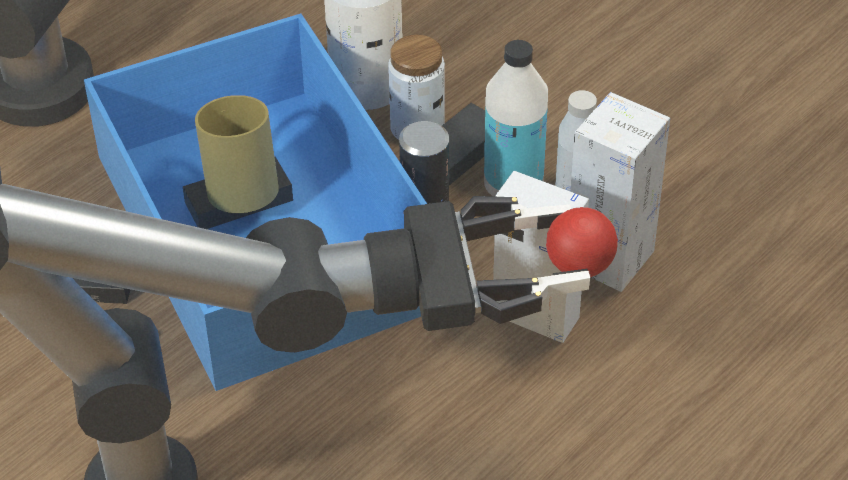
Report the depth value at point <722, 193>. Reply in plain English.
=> Looks like 6.7 feet.
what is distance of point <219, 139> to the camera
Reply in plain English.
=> Close to 6.3 feet.
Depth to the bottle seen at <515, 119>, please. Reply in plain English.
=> 6.4 feet.
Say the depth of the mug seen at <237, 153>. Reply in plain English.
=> That's 6.3 feet.
